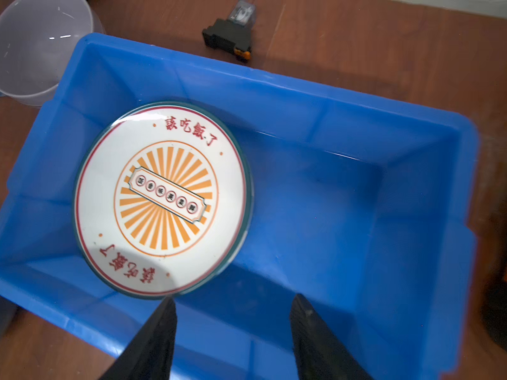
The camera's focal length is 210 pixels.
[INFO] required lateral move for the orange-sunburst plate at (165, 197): left
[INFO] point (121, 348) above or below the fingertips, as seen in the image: below
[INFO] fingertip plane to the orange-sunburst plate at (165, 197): 15.2cm
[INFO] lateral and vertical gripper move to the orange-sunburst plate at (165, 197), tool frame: left: 7.5cm and down: 3.4cm
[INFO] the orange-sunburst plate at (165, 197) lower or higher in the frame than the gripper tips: higher
